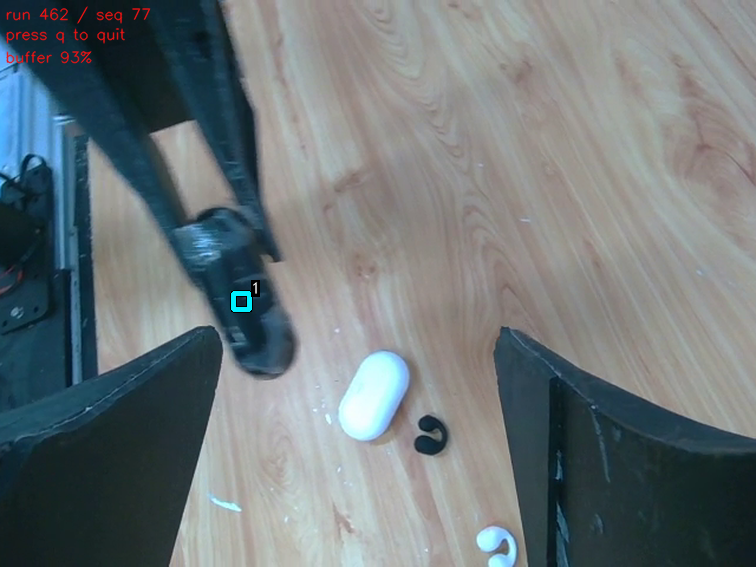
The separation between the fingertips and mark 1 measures 47mm.
